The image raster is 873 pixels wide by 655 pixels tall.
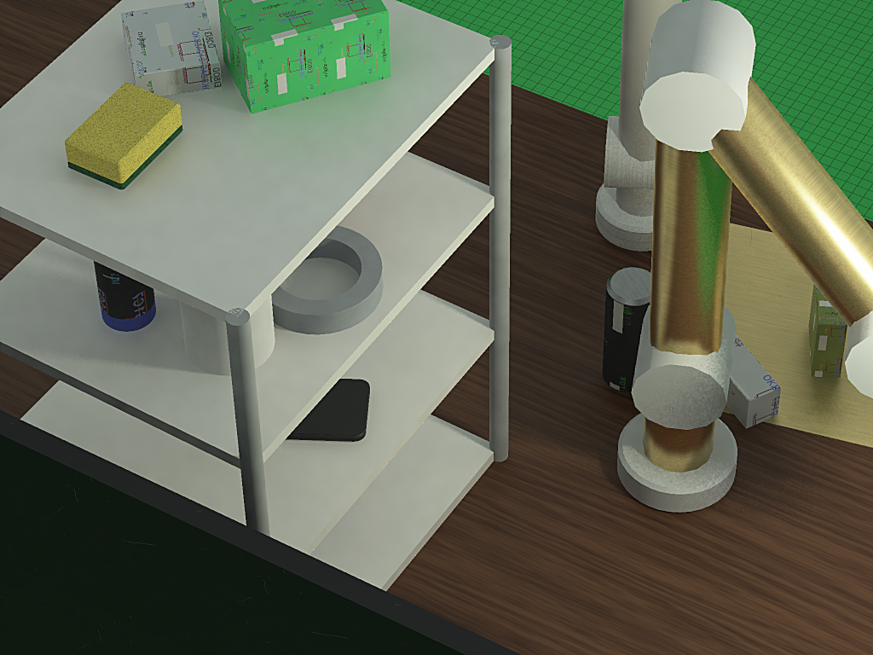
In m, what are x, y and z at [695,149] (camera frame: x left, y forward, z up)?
(-0.220, 2.292, 0.151)

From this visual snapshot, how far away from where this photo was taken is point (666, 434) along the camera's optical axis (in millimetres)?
2580

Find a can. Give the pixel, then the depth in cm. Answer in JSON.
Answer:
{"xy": [624, 325], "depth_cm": 266.1}

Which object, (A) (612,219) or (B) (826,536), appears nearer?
(B) (826,536)

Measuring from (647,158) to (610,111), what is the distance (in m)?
1.191

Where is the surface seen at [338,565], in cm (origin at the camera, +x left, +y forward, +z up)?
(9.3, 256.8, -22.6)

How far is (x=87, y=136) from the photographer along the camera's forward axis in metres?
2.175

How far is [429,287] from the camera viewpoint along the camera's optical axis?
9.328ft

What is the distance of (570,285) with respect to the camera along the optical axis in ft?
9.327

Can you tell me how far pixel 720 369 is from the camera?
2506mm

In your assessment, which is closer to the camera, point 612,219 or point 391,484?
point 391,484

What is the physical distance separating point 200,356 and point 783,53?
1992mm

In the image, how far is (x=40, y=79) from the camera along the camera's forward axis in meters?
2.270

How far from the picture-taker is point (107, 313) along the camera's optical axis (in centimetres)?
229.6

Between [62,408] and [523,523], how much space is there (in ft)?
1.527

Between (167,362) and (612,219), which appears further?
(612,219)

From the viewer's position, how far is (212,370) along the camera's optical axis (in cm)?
226.6

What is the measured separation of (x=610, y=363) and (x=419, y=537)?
28.1cm
